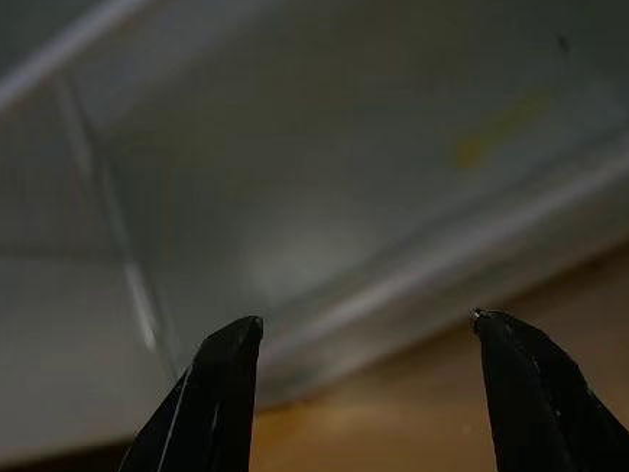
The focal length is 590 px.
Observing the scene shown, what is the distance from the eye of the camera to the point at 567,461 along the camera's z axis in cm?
7.3

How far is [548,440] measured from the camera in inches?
3.09

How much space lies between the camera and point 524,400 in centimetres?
8.8

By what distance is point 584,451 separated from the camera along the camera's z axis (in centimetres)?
7.3

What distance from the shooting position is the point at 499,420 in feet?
0.327

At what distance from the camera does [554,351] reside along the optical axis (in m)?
0.090

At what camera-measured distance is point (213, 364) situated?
3.56 inches

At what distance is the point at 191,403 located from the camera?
0.083 metres

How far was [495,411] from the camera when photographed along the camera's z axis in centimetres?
10.2
